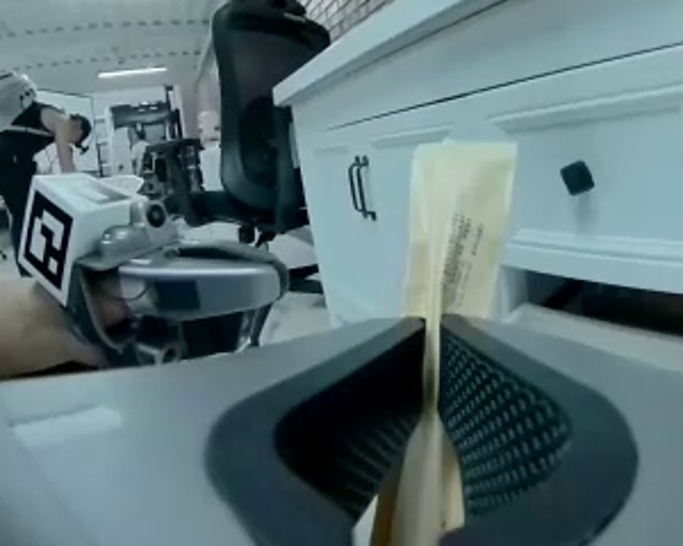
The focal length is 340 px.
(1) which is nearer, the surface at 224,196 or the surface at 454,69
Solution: The surface at 454,69 sits closer.
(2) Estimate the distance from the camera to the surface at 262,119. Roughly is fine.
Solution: That's 1022 millimetres.
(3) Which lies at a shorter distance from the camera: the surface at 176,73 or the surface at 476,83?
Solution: The nearer one is the surface at 476,83.
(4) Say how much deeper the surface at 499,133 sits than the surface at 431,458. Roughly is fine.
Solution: It's 208 millimetres farther away.
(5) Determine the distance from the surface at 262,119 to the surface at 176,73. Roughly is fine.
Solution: Straight line: 4316 millimetres.
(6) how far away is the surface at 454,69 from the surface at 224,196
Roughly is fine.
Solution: Looks like 922 millimetres.
